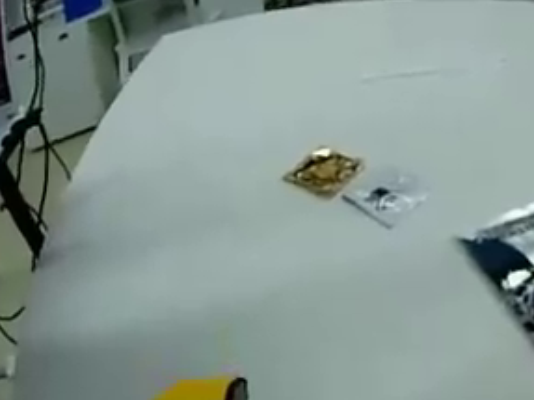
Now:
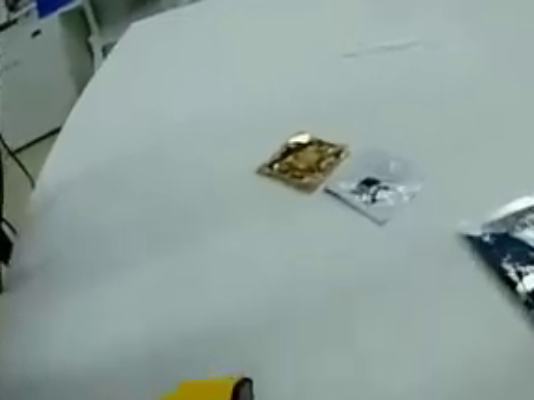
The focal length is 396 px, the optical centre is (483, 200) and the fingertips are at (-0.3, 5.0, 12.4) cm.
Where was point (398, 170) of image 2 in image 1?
[407, 182]
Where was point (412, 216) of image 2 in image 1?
[416, 222]
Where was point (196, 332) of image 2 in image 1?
[218, 312]
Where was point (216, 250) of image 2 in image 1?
[242, 243]
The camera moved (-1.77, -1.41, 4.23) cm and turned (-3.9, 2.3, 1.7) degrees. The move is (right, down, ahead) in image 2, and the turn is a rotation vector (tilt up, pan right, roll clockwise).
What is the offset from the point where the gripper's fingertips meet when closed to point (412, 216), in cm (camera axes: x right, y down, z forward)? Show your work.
Same point in image 1: (416, 222)
Lens distortion: small
Corrected for the turn = (416, 222) rotated by (3.9, -2.3, -1.7) degrees = (400, 197)
Parallax in y = 197 - 216 = -19 px
Pixels from centre = 197 - 200 = -3 px
Depth = (focal length × move down - pixels from centre × move ahead) / parallax = (396 × (-1.41) - (-3) × 4.23) / (-19) = (-558.36 - (-12.69)) / (-19) = -545.67 / (-19) = 28.7 cm
Right of the camera = (x - centre x) × depth / focal length = (412 - 483) × 28.7 / 396 = -5.1 cm
Down from the camera = (y - centre y) × depth / focal length = (216 - 200) × 28.7 / 396 = 1.2 cm
From the fingertips = (right, down, depth) - fingertips = (-5.1, 1.2, 28.7) - (-0.3, 5.0, 12.4) = (-4.8, -3.8, 16.3) cm
Between the fingers? no
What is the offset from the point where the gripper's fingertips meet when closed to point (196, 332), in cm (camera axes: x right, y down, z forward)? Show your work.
Same point in image 1: (218, 312)
Lens distortion: too large to triangulate
Depth by eye ≈ 18.7 cm
Right of the camera ≈ -17.8 cm
Down from the camera ≈ 8.2 cm
From the fingertips = (right, down, depth) - fingertips = (-17.8, 8.2, 18.7) - (-0.3, 5.0, 12.4) = (-17.5, 3.2, 6.3) cm
Between the fingers? no
